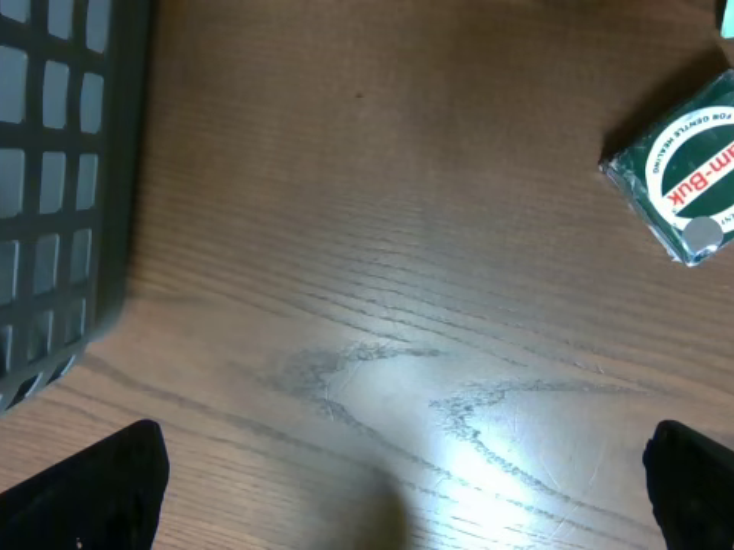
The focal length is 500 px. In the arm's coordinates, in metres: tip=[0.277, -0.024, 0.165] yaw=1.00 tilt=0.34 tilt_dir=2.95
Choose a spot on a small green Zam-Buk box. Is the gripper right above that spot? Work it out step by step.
Small green Zam-Buk box: pixel (711, 165)
Spot straight below the gripper: (443, 292)
Gap right in the picture: about 0.118 m
Gap up in the picture: about 0.065 m
Picture right, in the arm's axes = (cos(yaw), sin(yaw)) = (cos(1.00), sin(1.00)) = (0.540, 0.841)
Picture up, in the arm's axes = (-sin(yaw), cos(yaw)) = (-0.841, 0.540)
Move = gap right * picture right + gap up * picture up = 0.118 * (0.540, 0.841) + 0.065 * (-0.841, 0.540) = (0.009, 0.134) m
Goal = tip + move = (0.277, -0.024) + (0.009, 0.134) = (0.286, 0.110) m
Distance to move = sqrt(0.009^2 + 0.134^2) = 0.134 m
Lined up (within 0.02 m)? 0.134 >= 0.02, so no
